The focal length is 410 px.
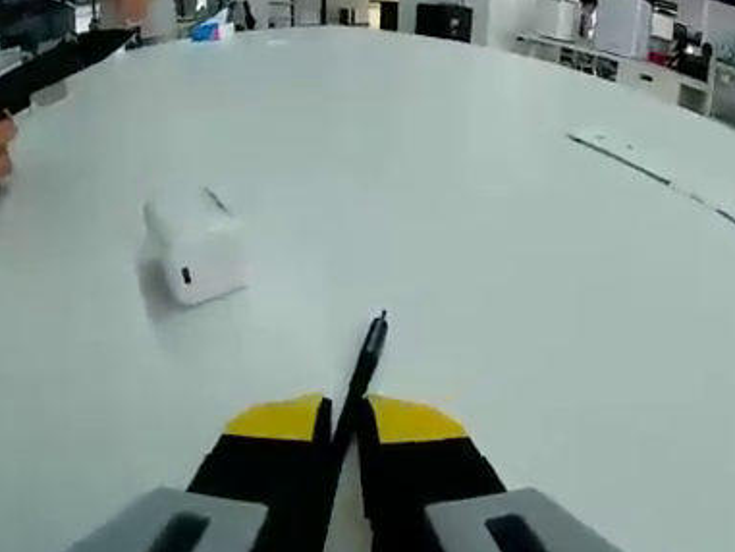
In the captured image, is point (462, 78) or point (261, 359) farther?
point (462, 78)

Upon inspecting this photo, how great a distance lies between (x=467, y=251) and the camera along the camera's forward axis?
20.7 centimetres

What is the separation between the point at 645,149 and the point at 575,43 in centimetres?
223.8

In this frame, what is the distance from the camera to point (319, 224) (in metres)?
0.224

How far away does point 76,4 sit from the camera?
155.71 inches

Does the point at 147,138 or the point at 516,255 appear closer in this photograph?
the point at 516,255

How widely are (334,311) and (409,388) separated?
0.049 metres

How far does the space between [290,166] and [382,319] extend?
0.172m

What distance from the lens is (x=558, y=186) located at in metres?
0.279

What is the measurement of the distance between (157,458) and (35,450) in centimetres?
5.0

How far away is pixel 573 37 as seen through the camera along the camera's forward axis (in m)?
2.036

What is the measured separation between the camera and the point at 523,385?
0.140 metres

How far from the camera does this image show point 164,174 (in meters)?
0.275

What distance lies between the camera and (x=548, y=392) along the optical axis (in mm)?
136

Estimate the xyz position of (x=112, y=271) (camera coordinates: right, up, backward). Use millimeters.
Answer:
(-131, -1, -181)

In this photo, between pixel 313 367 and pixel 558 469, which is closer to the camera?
pixel 558 469

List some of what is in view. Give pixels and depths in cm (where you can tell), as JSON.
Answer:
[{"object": "adapter", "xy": [191, 248], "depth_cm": 15.1}, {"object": "long thin strip", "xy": [637, 166], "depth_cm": 32.6}, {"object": "thin black Type-C cable", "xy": [367, 354]}]

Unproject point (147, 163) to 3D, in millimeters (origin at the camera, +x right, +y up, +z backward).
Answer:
(-183, 90, -295)
